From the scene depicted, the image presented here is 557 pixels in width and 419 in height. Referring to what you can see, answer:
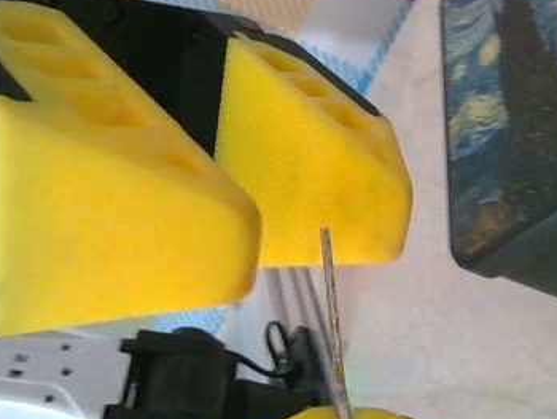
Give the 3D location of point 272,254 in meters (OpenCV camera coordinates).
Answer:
(-0.001, 0.010, 0.141)

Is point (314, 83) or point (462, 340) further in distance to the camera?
point (462, 340)

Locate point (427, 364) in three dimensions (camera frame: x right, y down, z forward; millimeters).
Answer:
(92, 95, 378)

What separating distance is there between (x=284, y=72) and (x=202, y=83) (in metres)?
0.024

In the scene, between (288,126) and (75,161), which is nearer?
(75,161)

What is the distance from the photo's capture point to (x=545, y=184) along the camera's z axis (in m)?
0.207

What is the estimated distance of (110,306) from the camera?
8.9 cm

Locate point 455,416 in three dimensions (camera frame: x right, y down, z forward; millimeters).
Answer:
(98, 115, 338)

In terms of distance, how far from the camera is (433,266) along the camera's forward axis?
1.336 feet

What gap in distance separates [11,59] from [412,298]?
14.08 inches

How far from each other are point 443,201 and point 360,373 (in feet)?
0.451

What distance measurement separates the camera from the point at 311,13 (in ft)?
2.099

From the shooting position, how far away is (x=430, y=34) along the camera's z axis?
0.532 m

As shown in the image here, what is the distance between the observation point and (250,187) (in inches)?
5.70

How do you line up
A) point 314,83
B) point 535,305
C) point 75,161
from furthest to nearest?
point 535,305 > point 314,83 > point 75,161

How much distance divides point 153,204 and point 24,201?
0.054ft

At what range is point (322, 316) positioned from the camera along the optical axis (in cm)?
53.9

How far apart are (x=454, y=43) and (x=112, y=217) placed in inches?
10.11

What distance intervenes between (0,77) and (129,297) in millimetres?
35

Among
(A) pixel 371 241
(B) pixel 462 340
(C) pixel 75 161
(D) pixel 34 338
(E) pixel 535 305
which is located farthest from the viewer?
(D) pixel 34 338

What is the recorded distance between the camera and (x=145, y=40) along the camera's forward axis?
15.3 cm

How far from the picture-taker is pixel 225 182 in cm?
9.0

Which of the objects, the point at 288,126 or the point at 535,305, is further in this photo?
the point at 535,305
